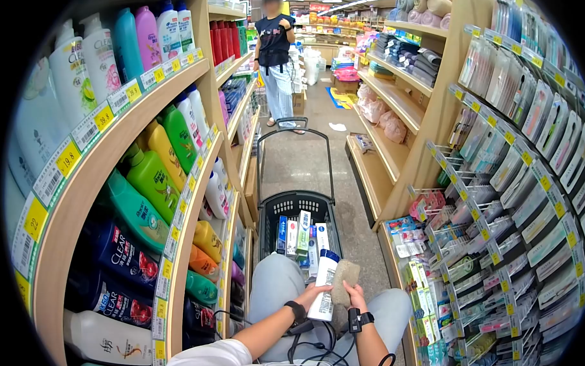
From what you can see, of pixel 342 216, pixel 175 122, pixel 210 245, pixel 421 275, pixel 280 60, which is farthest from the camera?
pixel 280 60

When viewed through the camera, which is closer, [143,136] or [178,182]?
[143,136]

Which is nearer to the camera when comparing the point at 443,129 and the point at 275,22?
the point at 443,129

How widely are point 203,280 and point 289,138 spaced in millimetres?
1779

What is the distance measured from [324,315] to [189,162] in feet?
1.814

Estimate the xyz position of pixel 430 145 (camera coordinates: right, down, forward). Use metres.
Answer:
(0.585, -0.173, 0.682)

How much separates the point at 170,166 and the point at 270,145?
1620mm

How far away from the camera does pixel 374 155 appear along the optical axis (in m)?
1.672

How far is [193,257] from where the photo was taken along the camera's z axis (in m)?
0.461

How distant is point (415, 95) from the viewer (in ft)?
3.312

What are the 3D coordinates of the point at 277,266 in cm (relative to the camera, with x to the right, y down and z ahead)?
(-4.8, 24.1, 53.9)

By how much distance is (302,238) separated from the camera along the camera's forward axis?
87.9 centimetres

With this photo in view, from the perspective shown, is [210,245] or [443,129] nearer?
[210,245]

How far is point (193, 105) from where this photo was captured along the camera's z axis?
50.6cm

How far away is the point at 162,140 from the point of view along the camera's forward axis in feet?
1.187

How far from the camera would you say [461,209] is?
0.635m

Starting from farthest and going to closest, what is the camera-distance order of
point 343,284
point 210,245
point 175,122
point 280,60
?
point 280,60 → point 210,245 → point 343,284 → point 175,122

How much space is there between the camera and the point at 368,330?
385 millimetres

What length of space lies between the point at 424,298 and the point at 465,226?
0.440 m

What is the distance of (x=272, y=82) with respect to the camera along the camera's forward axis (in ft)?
6.404

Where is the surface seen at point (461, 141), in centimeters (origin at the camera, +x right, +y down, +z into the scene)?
(74.8, -20.7, 62.1)

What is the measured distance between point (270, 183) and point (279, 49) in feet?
4.415

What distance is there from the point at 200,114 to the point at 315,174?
1266 mm
